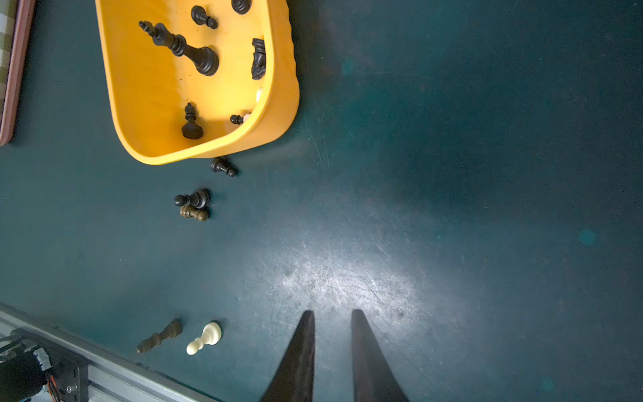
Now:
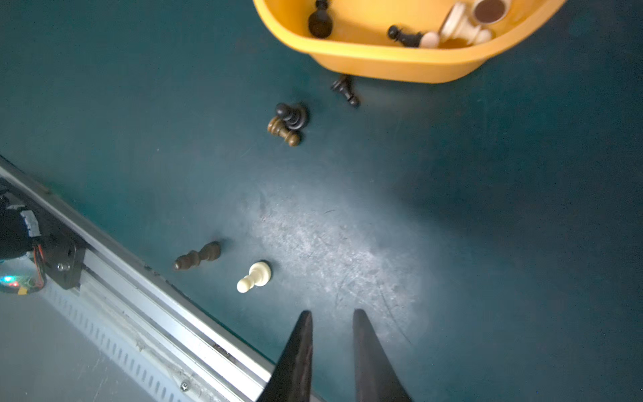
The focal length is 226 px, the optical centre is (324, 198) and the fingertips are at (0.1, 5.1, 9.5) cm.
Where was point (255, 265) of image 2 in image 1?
[206, 327]
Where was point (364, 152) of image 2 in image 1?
[252, 204]
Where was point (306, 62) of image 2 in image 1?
[194, 160]
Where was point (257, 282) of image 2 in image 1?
[207, 341]
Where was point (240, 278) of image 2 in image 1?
[191, 342]
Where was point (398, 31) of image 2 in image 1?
[239, 116]
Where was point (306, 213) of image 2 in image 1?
[229, 269]
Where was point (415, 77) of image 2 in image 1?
[260, 141]
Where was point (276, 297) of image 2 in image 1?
[230, 349]
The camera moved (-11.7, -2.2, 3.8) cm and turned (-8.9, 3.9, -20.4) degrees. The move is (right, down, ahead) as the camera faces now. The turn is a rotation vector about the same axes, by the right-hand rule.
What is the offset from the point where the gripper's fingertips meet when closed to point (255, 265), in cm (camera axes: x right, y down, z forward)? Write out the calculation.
Same point in image 1: (206, 327)
Lens distortion: small
With the camera's turn undone = (206, 327) rotated by (8.9, -3.9, 20.4) degrees = (162, 239)
Parallax in x = 162 - 255 = -93 px
Pixels from centre = 162 - 324 = -162 px
Depth = (focal length · move right - pixels from centre · move ahead) / parallax = (226 · (-11.7) - (-162) · 3.8) / (-93) = (-2644.2 - (-615.6)) / (-93) = -2028.6 / (-93) = 21.8 cm
Right of the camera ≈ -6.6 cm
Down from the camera ≈ 6.1 cm
From the fingertips = (right, down, depth) - fingertips = (-6.6, 6.1, 21.8) - (0.1, 5.1, 9.5) = (-6.7, 1.0, 12.3) cm
Would closing now pinch that exact spot? no
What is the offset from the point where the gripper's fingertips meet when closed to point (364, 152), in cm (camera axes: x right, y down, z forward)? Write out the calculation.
Same point in image 1: (252, 204)
Lens distortion: small
With the camera's turn undone = (252, 204) rotated by (8.9, -3.9, 20.4) degrees = (242, 140)
Parallax in x = 242 - 364 = -122 px
Pixels from centre = 242 - 324 = -82 px
Depth = (focal length · move right - pixels from centre · move ahead) / parallax = (226 · (-11.7) - (-82) · 3.8) / (-122) = (-2644.2 - (-311.6)) / (-122) = -2332.6 / (-122) = 19.1 cm
Right of the camera ≈ 3.4 cm
Down from the camera ≈ -3.6 cm
From the fingertips = (right, down, depth) - fingertips = (3.4, -3.6, 19.1) - (0.1, 5.1, 9.5) = (3.3, -8.7, 9.6) cm
Would closing now pinch that exact spot? no
